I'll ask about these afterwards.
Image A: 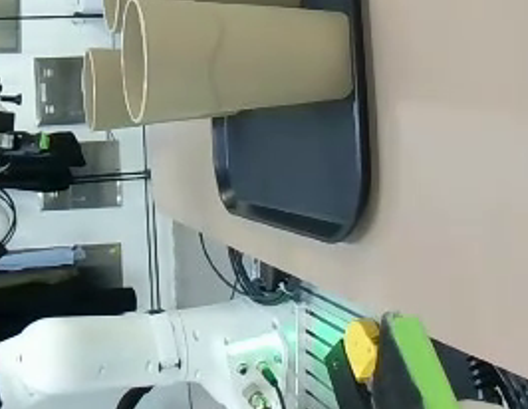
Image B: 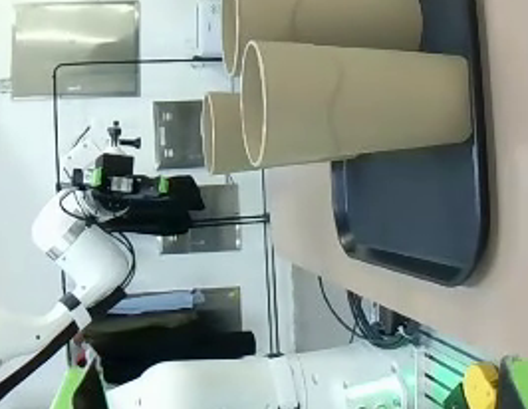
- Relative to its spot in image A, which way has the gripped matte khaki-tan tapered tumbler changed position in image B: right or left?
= right
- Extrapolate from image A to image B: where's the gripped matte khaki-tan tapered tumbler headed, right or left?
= right
